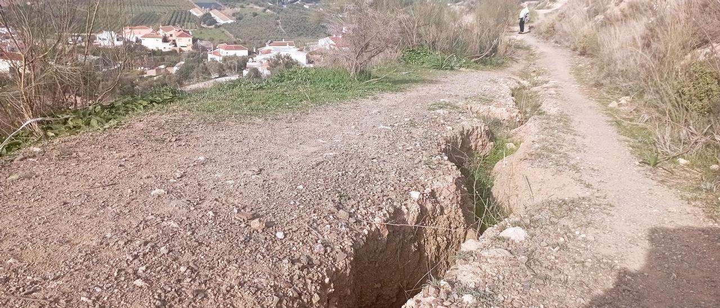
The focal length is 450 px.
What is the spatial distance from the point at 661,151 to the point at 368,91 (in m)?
3.93

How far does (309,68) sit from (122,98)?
3.25 metres

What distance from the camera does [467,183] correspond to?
4.35m

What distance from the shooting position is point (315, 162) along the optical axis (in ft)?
12.6

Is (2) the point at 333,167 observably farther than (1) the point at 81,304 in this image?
Yes

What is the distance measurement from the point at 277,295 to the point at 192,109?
369cm

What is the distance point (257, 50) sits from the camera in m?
12.7

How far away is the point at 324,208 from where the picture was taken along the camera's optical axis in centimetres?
302

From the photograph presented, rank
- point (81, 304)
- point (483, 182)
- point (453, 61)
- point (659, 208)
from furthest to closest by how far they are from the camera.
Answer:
point (453, 61), point (483, 182), point (659, 208), point (81, 304)

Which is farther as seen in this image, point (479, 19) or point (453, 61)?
point (479, 19)

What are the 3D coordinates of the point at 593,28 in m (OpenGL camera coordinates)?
(6.47, 3.47, -12.38)

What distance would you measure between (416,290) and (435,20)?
9.70 metres

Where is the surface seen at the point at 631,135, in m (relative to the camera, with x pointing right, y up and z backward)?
(3.20, 0.22, -5.26)

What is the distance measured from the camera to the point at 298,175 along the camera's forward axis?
3.55 metres

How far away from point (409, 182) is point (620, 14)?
35.9 feet

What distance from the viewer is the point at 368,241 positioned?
2.84 metres

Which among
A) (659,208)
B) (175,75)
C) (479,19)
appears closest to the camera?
(659,208)

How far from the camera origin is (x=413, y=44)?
1127 centimetres

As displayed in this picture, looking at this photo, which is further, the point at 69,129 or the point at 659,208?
the point at 69,129

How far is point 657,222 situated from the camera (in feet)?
10.5

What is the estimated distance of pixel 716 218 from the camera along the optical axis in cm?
324

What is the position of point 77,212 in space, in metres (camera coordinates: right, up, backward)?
(-1.78, -0.37, -2.81)

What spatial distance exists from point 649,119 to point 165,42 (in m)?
9.08
